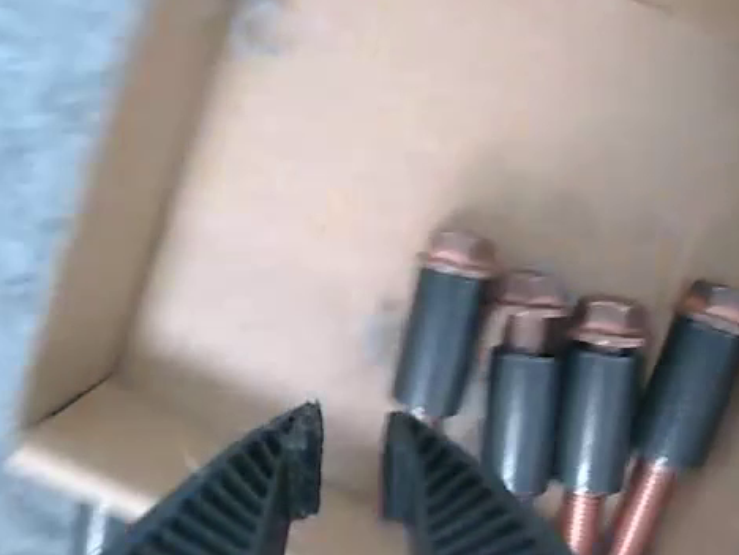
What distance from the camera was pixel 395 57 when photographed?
0.603ft

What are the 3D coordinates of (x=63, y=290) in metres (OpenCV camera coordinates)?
(-0.067, 0.003, 0.159)

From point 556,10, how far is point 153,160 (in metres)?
0.106

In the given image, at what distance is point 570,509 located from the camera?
0.173 m

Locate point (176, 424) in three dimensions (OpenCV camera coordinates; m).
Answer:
(-0.050, 0.038, 0.183)

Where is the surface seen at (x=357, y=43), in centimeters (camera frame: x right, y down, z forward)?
(-0.3, -5.9, 18.4)

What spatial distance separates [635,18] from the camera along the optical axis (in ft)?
0.585

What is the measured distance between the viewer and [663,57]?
0.178m

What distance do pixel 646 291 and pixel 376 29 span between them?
0.313 feet

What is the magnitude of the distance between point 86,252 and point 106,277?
0.012m

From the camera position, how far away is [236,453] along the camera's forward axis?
11.2 centimetres

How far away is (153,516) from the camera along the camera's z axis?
9.7 centimetres

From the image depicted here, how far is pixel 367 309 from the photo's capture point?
18.5cm

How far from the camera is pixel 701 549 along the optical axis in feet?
0.532

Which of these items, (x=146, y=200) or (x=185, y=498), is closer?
(x=185, y=498)

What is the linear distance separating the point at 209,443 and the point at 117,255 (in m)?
0.052

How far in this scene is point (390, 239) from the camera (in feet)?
0.603

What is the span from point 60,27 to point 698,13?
16.1 centimetres

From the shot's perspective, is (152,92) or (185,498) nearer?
(185,498)
